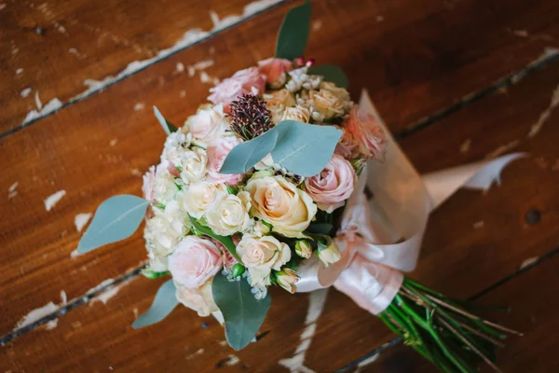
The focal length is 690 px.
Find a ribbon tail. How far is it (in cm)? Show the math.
Location: (466, 177)
Edge pixels: (427, 190), (526, 156)
Size in the image = sqrt((526 - 427)^2 + (190 - 156)^2) = 105 px
Real size ≈ 10.6 cm
Distance = focal length * real size / size in the image = 690 * 10.6 / 105 = 69.7 cm
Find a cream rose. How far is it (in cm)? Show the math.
Location: (280, 204)
Edge pixels: (249, 181), (308, 224)
Size in the image = sqrt((308 - 249)^2 + (224 - 181)^2) = 73 px
Real size ≈ 5.6 cm
Distance = focal length * real size / size in the image = 690 * 5.6 / 73 = 52.9 cm
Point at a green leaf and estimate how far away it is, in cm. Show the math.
Location: (238, 310)
Edge pixels: (221, 274), (250, 342)
Size in the image = sqrt((250 - 221)^2 + (342 - 274)^2) = 74 px
Real size ≈ 6.1 cm
Distance = focal length * real size / size in the image = 690 * 6.1 / 74 = 56.9 cm
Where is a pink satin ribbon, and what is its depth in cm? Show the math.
Location: (389, 224)
Edge pixels: (307, 291), (516, 153)
Size in the image = sqrt((516 - 307)^2 + (291 - 153)^2) = 250 px
Real size ≈ 23.8 cm
Distance = focal length * real size / size in the image = 690 * 23.8 / 250 = 65.7 cm
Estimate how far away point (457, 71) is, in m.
0.742
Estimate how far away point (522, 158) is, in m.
0.725
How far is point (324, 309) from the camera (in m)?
0.695
